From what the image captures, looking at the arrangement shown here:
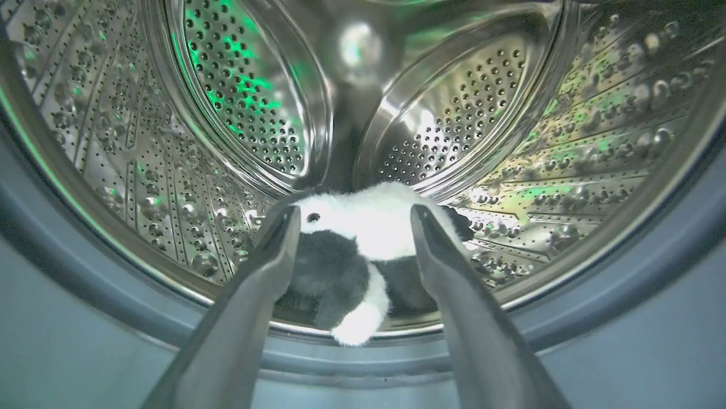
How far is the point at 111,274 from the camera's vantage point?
143mm

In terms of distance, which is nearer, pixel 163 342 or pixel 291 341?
pixel 163 342

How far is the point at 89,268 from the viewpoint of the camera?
0.13 m

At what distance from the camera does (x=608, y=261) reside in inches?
5.43

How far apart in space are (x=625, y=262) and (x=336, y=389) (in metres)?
0.17

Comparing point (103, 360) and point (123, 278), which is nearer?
point (103, 360)

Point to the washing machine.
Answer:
[568,142]

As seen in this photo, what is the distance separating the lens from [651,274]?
0.12m

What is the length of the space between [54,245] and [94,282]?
25 mm

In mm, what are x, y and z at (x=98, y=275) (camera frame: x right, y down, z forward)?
(-134, 40, 137)

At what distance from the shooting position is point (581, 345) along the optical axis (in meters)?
0.13

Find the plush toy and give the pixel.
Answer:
[374,228]

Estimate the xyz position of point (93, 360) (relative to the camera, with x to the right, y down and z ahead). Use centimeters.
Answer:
(-11.8, 7.2, 11.6)

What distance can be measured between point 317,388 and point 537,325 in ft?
0.43

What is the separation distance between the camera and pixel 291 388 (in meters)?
0.16

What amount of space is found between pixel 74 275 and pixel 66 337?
0.03m

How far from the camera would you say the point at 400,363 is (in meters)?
0.17

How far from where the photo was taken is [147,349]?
5.36 inches

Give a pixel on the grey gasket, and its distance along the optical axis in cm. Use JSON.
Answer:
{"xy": [68, 283], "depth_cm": 12.2}

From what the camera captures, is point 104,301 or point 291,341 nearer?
point 104,301
